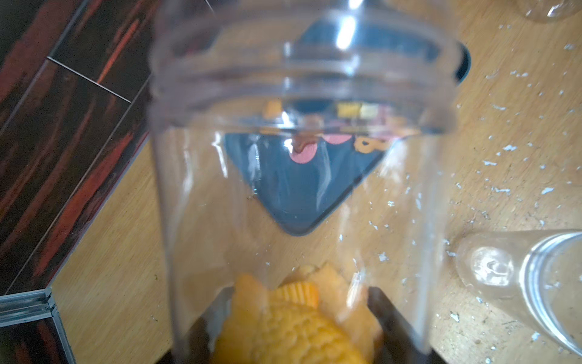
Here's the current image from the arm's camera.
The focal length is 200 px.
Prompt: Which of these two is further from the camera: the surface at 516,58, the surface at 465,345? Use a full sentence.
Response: For the surface at 516,58 versus the surface at 465,345, the deeper object is the surface at 516,58.

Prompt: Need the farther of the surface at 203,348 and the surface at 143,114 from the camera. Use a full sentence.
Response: For the surface at 203,348 versus the surface at 143,114, the deeper object is the surface at 143,114.

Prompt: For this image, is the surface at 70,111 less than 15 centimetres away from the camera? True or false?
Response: False

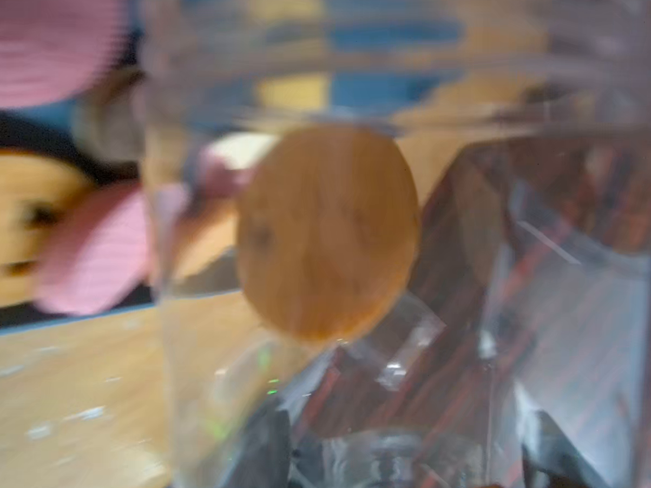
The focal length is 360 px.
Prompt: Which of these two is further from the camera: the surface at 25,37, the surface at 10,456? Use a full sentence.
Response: For the surface at 25,37 versus the surface at 10,456, the deeper object is the surface at 10,456.

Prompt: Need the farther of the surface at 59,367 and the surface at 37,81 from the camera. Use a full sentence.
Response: For the surface at 59,367 versus the surface at 37,81, the deeper object is the surface at 59,367.

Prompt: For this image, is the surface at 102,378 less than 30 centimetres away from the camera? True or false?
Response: True

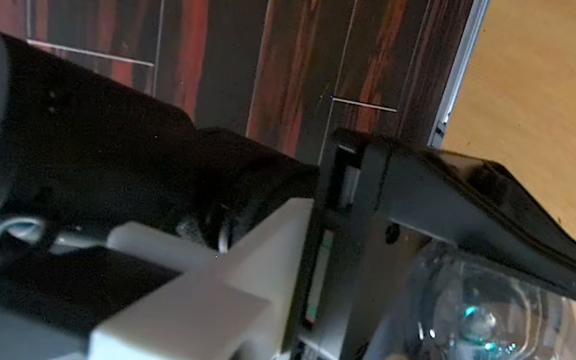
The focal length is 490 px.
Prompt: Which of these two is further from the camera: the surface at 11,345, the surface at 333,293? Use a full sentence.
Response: For the surface at 11,345 versus the surface at 333,293, the deeper object is the surface at 333,293.

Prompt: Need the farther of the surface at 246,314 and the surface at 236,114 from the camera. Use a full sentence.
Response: For the surface at 246,314 versus the surface at 236,114, the deeper object is the surface at 236,114.

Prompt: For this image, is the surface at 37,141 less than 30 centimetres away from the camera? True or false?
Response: True

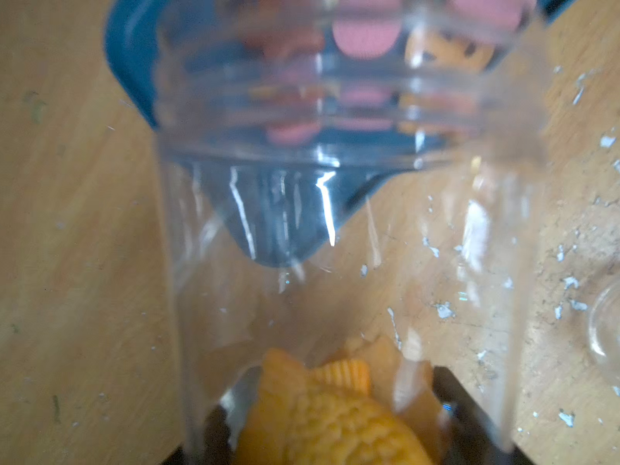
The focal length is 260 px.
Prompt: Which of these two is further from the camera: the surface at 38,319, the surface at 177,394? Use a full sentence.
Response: For the surface at 38,319 versus the surface at 177,394, the deeper object is the surface at 38,319.

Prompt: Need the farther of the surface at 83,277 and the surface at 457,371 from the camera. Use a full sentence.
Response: For the surface at 83,277 versus the surface at 457,371, the deeper object is the surface at 83,277.

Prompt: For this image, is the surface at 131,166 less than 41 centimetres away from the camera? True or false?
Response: True

